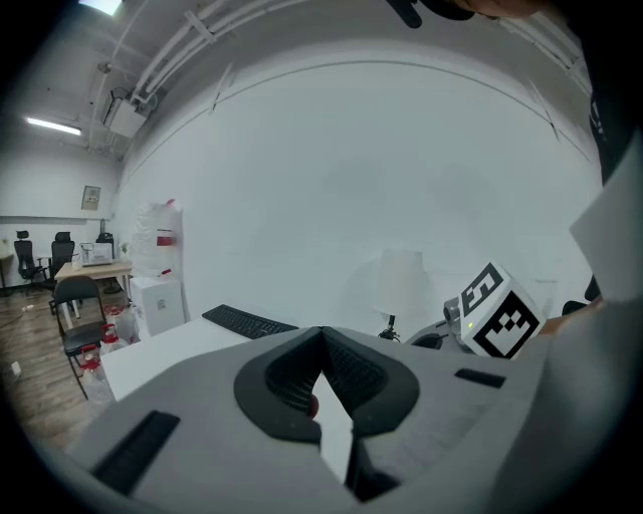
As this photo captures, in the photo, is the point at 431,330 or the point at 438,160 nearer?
the point at 431,330

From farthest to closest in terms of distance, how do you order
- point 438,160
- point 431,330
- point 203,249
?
point 203,249 → point 438,160 → point 431,330

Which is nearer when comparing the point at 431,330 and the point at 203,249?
the point at 431,330

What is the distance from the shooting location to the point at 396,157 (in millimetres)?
466

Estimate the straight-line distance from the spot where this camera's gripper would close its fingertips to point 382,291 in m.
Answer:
0.327

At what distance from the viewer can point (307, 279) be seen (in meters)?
0.583

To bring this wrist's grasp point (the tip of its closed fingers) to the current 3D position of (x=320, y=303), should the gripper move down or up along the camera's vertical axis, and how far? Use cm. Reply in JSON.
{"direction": "down", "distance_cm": 14.3}

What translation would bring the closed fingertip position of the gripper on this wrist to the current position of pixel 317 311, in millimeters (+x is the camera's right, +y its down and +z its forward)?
(-15, 179, 471)

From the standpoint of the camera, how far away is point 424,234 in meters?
0.462

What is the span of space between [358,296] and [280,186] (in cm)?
53.9

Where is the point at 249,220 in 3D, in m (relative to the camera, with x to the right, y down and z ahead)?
(-0.317, -0.152, 0.642)

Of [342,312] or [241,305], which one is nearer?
[342,312]

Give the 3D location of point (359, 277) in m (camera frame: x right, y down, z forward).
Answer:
(0.142, 0.086, 0.531)

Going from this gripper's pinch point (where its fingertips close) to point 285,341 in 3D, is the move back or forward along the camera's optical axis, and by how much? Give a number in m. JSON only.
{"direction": "back", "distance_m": 0.030}

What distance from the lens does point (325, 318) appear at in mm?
575

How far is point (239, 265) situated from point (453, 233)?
2.954ft

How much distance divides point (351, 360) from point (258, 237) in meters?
0.643

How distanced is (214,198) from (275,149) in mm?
429

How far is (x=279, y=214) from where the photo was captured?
59.9cm

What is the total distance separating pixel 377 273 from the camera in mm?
514

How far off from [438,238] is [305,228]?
1.598 feet

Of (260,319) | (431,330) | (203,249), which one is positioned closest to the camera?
(431,330)

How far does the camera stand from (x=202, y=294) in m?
0.776

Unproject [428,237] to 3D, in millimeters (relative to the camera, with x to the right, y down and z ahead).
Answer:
(379, -57, 459)

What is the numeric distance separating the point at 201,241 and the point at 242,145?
0.583 m

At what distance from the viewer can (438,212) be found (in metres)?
0.442

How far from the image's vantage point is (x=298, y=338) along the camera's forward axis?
0.085m
